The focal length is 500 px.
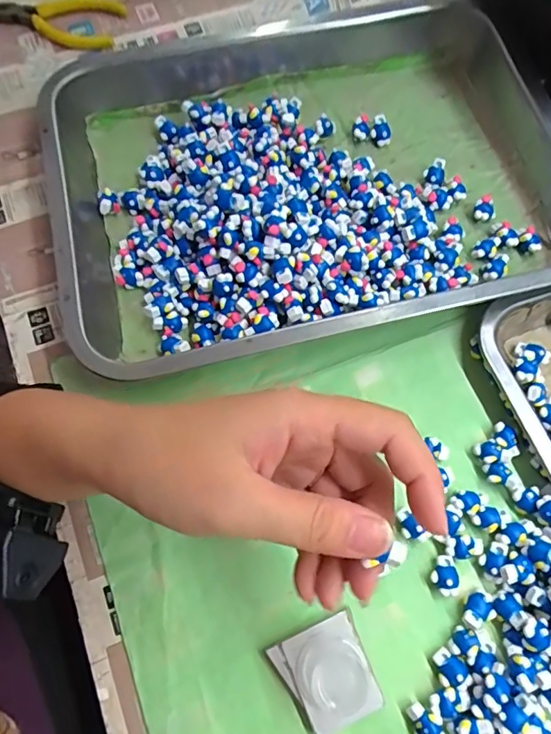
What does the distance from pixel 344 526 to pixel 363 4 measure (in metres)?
0.441

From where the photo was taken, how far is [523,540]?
0.274 metres

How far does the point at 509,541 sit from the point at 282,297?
0.642 feet

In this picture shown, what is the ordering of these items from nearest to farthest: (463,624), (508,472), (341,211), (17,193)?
(463,624) < (508,472) < (341,211) < (17,193)

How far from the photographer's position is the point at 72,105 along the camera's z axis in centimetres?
40.3

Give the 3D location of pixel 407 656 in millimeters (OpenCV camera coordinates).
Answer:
(73, 160, 265)

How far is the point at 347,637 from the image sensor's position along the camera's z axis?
0.260m

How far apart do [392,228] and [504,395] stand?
13.6 cm

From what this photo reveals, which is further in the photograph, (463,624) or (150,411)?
(463,624)

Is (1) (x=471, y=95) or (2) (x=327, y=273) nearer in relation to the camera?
(2) (x=327, y=273)

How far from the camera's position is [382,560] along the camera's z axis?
185mm

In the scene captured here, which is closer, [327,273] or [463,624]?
[463,624]

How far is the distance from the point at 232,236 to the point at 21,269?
0.165 meters

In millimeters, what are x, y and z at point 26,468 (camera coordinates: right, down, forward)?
(-104, 43, 215)

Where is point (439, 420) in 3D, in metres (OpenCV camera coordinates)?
(0.106, 0.035, 0.316)

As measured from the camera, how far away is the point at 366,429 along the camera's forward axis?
178 millimetres

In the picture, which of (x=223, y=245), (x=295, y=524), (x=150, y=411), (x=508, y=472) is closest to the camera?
(x=295, y=524)

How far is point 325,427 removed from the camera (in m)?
0.181

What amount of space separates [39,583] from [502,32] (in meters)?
0.465

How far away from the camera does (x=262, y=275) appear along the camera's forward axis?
0.320 m

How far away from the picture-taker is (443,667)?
25.6 centimetres

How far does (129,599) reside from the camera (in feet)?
0.925

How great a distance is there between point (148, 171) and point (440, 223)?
21.5 centimetres
